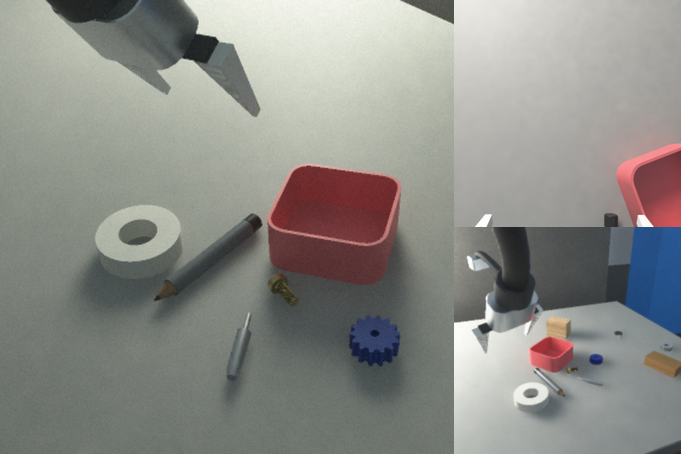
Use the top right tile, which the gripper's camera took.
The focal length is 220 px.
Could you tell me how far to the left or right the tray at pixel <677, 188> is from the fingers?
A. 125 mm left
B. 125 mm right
B.
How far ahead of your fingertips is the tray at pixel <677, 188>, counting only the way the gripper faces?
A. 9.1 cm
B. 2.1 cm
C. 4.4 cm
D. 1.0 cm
A.
